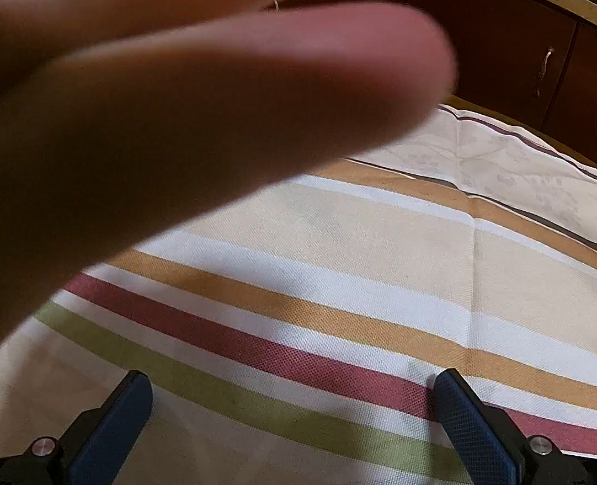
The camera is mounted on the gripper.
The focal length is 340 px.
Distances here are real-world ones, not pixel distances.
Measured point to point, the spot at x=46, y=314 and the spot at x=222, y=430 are 10 cm apart.
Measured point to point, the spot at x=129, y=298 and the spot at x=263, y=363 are 7 cm apart.
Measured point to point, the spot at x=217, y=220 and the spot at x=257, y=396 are 9 cm apart.
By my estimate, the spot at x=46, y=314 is 13 cm from the camera.
